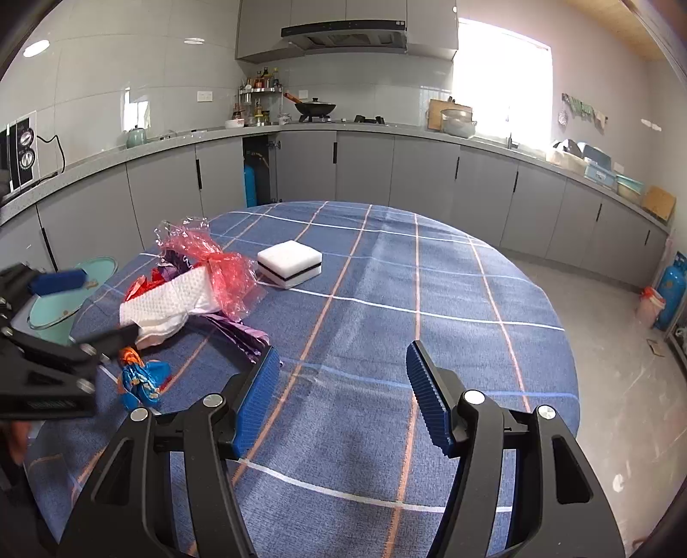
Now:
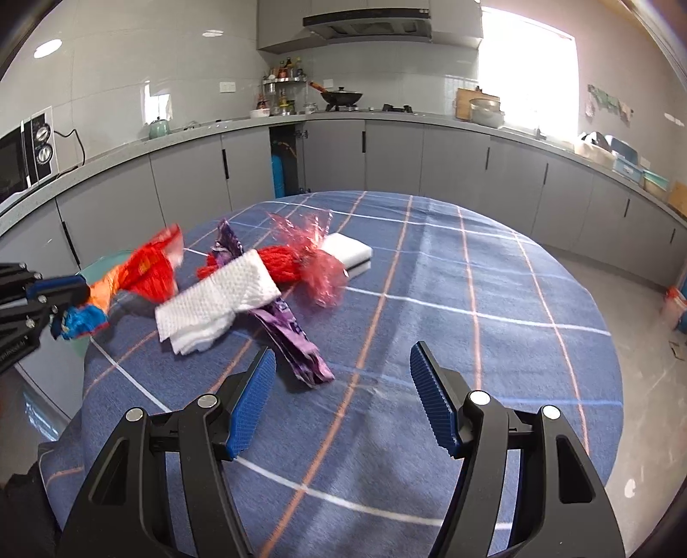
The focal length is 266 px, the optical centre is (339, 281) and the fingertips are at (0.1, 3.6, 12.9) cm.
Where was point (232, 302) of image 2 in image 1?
[187, 304]
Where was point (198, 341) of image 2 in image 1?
[151, 335]
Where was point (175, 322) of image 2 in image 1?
[135, 317]
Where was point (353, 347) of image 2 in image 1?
[298, 342]
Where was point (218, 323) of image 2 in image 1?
[172, 320]
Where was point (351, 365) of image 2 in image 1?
[295, 358]
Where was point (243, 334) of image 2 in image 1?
[202, 331]
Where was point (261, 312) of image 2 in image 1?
[212, 315]
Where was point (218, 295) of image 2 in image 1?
[175, 296]
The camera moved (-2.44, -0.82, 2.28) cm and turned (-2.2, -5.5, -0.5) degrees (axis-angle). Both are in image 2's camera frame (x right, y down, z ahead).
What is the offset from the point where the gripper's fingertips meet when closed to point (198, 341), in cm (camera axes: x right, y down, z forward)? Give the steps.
Match in image 1: (151, 335)
Lens distortion: too large to triangulate
Depth ≈ 18.1 cm
Right of the camera ≈ -10.9 cm
Down from the camera ≈ 4.7 cm
Offset = (right, down, depth) - fingertips = (-10.9, 4.7, 18.1) - (0.1, 3.6, 12.9) = (-11.0, 1.1, 5.2) cm
Would closing now pinch that exact spot? no
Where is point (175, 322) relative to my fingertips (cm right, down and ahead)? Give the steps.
Match in image 1: (135, 317)
Lens distortion: too large to triangulate
Depth ≈ 17.9 cm
Right of the camera ≈ -12.9 cm
Down from the camera ≈ 3.2 cm
Offset = (right, down, depth) - fingertips = (-12.9, 3.2, 17.9) - (0.1, 3.6, 12.9) = (-13.0, -0.4, 5.0) cm
Would closing now pinch that exact spot? no
